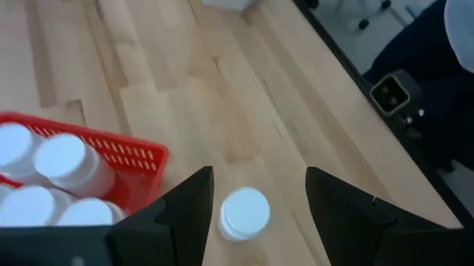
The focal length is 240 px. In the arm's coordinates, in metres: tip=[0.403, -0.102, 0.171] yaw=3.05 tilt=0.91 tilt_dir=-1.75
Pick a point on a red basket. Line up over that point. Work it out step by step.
Red basket: pixel (135, 156)
Where the gripper would land: (239, 219)
Offset right in the picture ≈ -0.097 m
Offset up in the picture ≈ 0.062 m
Picture right, in the arm's axes = (cos(yaw), sin(yaw)) = (cos(3.05), sin(3.05)) = (-0.996, 0.091)
Picture up, in the arm's axes = (-sin(yaw), cos(yaw)) = (-0.091, -0.996)
Move = offset right × picture right + offset up × picture up = -0.097 × (-0.996, 0.091) + 0.062 × (-0.091, -0.996) = (0.091, -0.071) m
Target = tip + move = (0.403, -0.102) + (0.091, -0.071) = (0.494, -0.173) m
Length of the move = √(0.091² + (-0.071)²) = 0.115 m
Already lined up (within 0.02 m)? 0.115 ≥ 0.02, so no
